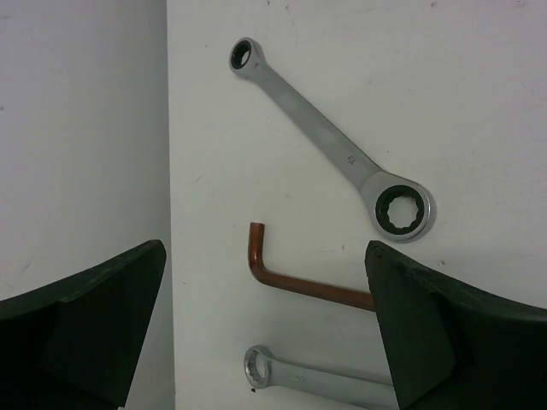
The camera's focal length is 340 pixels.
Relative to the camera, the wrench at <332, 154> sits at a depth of 0.223 m.
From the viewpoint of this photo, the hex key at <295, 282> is 0.235 m away.
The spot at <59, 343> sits 0.079 m from the camera.
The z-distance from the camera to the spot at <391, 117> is 0.206 m.
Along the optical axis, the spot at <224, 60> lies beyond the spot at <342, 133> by 0.095 m.
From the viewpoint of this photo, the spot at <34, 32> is 0.361 m away.
